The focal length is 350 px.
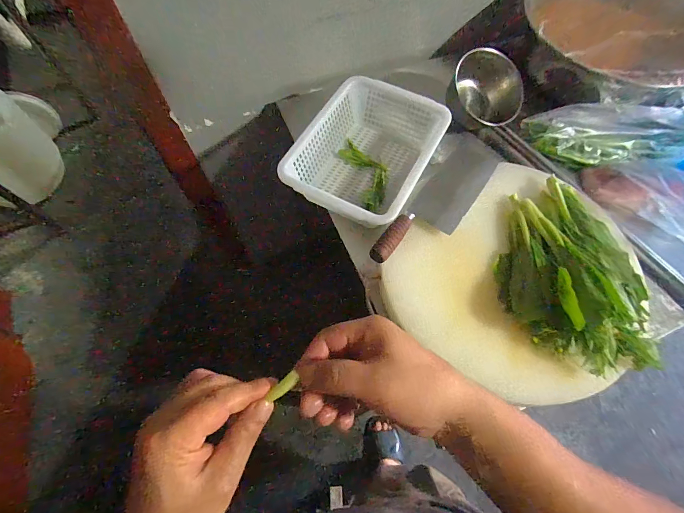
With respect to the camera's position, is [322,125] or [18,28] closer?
[322,125]

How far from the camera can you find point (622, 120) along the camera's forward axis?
0.69m

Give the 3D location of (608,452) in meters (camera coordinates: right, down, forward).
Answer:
(0.952, 0.701, 1.254)

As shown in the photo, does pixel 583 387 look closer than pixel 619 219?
Yes

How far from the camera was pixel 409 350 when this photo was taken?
0.25 m

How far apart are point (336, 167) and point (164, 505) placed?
616 mm

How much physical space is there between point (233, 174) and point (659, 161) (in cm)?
92.2

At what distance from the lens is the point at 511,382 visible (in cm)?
50.4

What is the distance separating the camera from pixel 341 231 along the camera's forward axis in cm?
65.4

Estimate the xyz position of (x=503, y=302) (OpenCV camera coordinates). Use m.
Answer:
(0.245, 0.070, 0.532)

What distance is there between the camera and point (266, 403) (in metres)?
0.26

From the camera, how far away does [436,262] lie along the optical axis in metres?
0.57

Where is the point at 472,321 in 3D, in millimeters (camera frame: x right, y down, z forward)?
(202, 100, 541)

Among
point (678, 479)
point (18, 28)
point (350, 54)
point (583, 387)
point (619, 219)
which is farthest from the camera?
point (18, 28)

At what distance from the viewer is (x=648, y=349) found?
48.4 cm

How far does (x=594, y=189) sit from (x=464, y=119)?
300 millimetres

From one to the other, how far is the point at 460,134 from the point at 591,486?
706 mm

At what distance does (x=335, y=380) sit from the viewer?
0.786ft

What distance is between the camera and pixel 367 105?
74.8cm

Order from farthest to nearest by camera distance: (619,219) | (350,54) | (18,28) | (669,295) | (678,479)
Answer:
(18,28) > (678,479) > (350,54) > (619,219) > (669,295)

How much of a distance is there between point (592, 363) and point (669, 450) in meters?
1.28

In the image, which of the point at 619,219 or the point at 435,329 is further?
the point at 619,219

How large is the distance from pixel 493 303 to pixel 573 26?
0.69m
